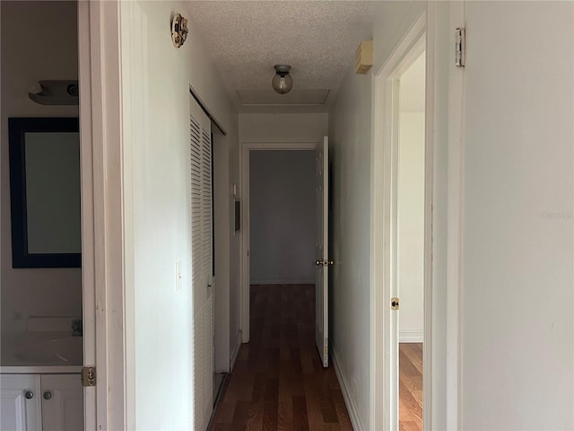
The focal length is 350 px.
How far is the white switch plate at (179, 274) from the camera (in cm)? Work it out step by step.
Opposite edges: (179, 261), (179, 290)
Actual span ≈ 13.2 cm
Span in the image = 290 - 261 = 29 px
Distance = focal length · actual span / span in the image = 350 · 13.2 / 29 = 159.3 cm
